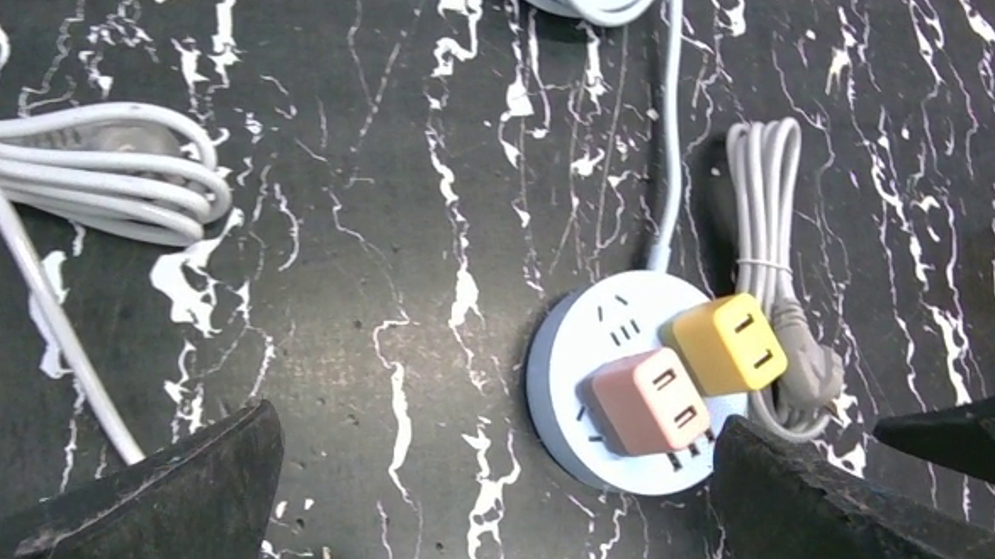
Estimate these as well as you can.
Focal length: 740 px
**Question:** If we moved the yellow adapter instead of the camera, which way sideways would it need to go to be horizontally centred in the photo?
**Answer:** left

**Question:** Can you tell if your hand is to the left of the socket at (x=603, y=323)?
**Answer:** Yes

